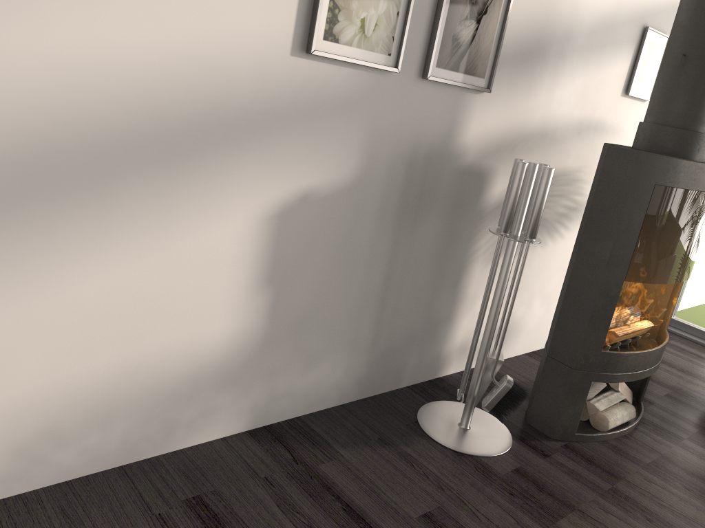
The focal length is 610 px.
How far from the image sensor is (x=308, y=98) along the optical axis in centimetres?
195

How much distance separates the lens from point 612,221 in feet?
7.74

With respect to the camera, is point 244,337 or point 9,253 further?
point 244,337

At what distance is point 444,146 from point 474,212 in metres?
0.41

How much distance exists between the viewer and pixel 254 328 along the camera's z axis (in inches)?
82.9

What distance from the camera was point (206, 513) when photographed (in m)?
1.80

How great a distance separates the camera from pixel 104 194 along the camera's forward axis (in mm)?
1625

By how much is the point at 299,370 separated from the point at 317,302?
0.28m

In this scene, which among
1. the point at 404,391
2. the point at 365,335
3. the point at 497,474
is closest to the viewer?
the point at 497,474

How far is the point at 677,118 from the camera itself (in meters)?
2.44

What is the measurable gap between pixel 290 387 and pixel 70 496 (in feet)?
2.69

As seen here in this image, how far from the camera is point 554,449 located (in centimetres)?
251

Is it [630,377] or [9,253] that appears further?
[630,377]

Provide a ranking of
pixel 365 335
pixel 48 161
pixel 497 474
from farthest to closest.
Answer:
pixel 365 335 > pixel 497 474 > pixel 48 161

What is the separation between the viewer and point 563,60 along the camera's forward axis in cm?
279

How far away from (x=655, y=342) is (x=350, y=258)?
1.72 meters

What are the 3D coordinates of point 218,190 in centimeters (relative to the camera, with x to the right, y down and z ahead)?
(-40, -15, 184)

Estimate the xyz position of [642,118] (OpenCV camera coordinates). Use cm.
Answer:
(165, -69, 347)

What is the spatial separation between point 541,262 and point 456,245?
773 mm

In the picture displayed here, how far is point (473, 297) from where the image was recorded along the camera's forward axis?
2.93m

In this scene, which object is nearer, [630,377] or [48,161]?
[48,161]

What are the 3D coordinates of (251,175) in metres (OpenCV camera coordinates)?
(-0.31, -0.20, 1.90)

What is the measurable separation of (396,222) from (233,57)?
0.95 meters
